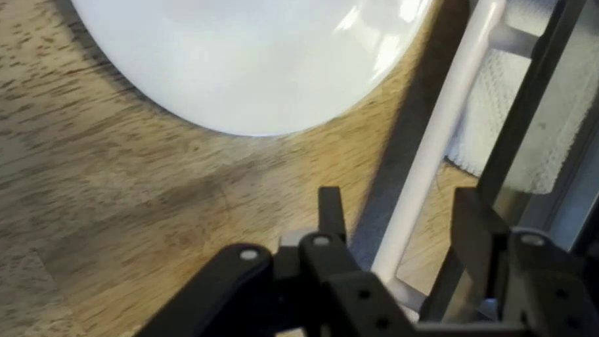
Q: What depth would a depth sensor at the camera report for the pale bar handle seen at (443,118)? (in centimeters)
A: 25.3
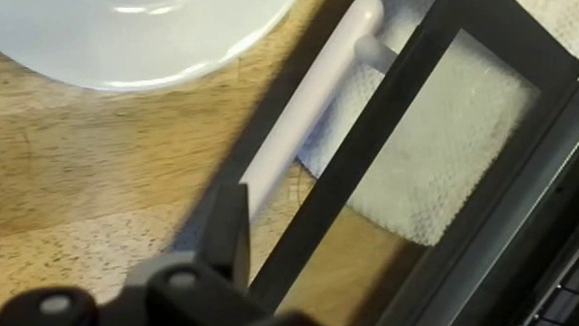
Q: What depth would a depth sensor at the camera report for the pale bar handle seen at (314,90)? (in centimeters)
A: 34.3
